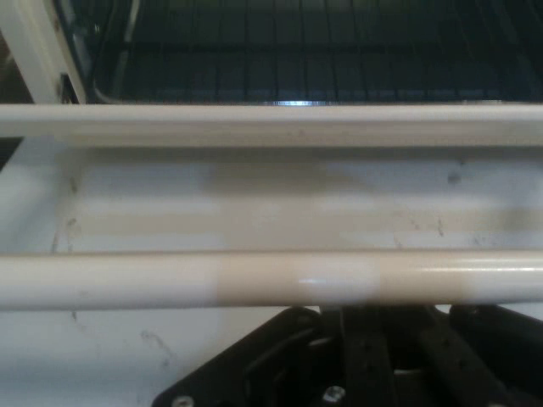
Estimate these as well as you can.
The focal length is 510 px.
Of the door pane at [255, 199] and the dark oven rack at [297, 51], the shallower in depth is the door pane.
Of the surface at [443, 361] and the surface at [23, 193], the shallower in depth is the surface at [443, 361].
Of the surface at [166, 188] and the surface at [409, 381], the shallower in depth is the surface at [409, 381].
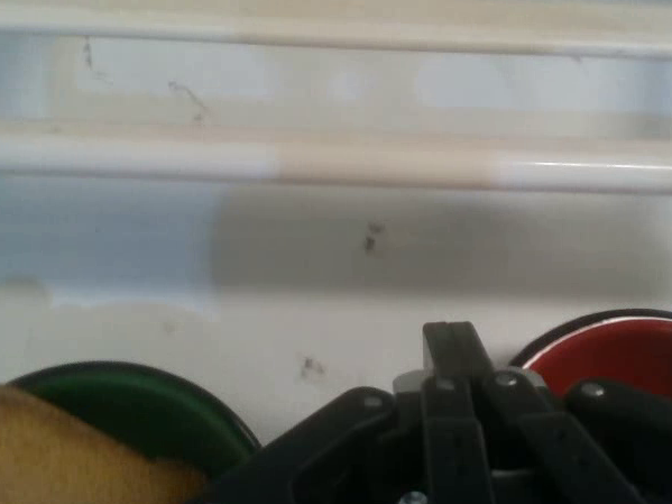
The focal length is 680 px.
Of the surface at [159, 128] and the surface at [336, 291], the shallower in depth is the surface at [159, 128].
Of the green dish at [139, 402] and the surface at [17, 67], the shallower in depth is the green dish at [139, 402].
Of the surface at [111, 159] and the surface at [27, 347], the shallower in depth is the surface at [111, 159].
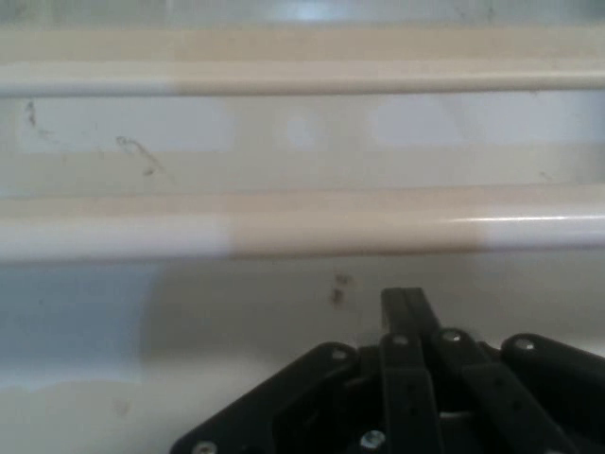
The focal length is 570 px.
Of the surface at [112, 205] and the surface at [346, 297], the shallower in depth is the surface at [112, 205].
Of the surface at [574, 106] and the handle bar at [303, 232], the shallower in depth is the handle bar at [303, 232].
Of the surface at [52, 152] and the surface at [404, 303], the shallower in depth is the surface at [404, 303].
